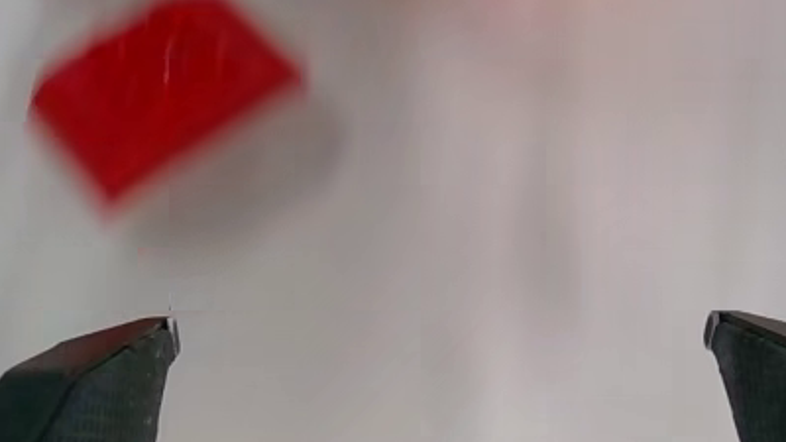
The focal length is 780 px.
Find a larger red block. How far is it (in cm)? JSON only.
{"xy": [177, 77], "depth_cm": 18.8}
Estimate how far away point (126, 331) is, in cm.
9.2
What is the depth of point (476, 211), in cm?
19.8
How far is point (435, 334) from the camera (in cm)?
18.1
